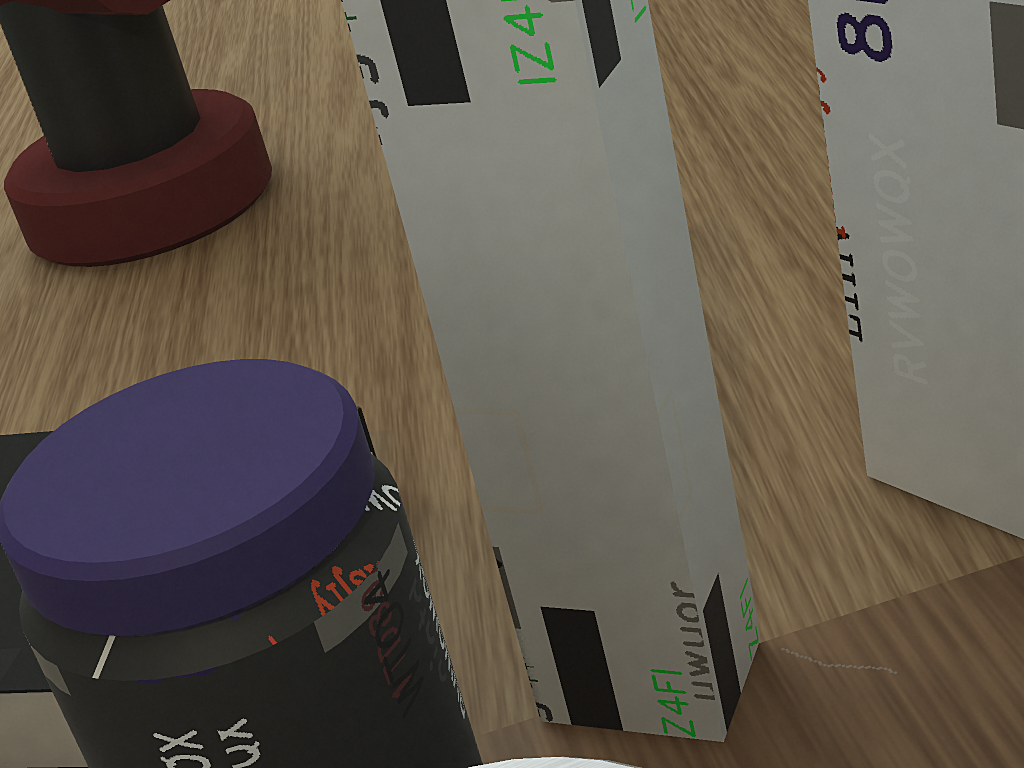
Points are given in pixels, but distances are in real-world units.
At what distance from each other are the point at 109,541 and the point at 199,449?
25mm

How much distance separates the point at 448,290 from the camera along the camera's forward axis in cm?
32.4

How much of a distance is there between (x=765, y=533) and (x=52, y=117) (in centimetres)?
38.6

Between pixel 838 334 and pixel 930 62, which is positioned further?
pixel 838 334

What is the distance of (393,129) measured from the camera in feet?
1.01

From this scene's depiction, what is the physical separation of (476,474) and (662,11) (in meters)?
0.51

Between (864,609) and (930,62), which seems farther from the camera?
(864,609)

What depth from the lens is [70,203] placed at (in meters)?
0.66

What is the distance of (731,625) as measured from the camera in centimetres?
37.2

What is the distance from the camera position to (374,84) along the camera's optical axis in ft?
0.99

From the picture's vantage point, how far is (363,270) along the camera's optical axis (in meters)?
0.62

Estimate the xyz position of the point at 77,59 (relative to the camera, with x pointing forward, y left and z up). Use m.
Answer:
(0.655, 0.177, 0.132)

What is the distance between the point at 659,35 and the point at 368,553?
554mm

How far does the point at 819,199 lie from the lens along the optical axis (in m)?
0.59

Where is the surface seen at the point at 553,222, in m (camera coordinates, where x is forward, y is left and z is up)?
(0.306, -0.008, 0.031)

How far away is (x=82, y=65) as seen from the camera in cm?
65.7

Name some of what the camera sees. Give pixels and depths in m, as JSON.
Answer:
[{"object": "jar", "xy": [230, 581], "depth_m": 0.249}]

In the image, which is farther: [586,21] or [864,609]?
[864,609]
